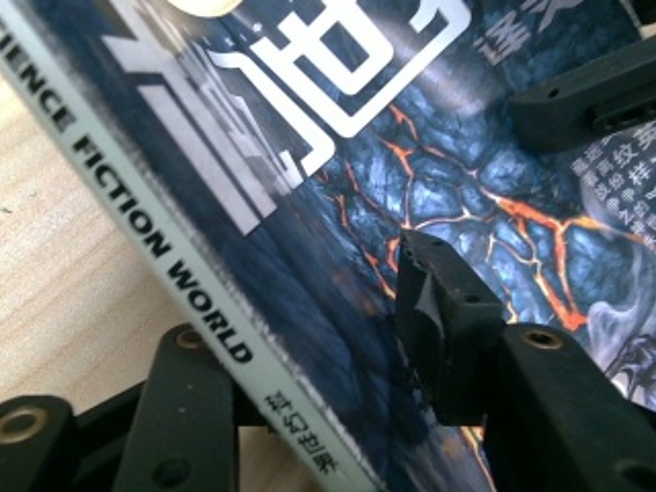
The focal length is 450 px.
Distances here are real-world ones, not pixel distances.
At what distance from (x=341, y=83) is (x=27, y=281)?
0.321 feet

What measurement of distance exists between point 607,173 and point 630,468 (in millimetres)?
125

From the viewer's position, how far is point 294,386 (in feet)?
0.218

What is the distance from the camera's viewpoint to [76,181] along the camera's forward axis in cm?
11.2

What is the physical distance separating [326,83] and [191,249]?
0.281ft

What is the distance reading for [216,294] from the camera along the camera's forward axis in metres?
0.062

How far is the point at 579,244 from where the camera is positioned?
141 millimetres

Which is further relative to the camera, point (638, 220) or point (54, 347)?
point (638, 220)

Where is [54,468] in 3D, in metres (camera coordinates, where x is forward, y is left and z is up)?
(0.051, 0.033, -0.026)

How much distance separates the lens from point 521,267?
133 millimetres

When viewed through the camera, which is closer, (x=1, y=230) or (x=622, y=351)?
(x=1, y=230)

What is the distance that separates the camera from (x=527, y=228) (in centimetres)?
13.7

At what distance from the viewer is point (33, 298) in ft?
0.331

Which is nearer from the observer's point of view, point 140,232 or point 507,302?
point 140,232

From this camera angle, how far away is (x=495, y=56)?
14.1cm

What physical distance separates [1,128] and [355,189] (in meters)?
0.094

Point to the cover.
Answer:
(302, 206)

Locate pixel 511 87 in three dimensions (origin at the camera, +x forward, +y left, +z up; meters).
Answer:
(0.142, -0.057, 0.050)
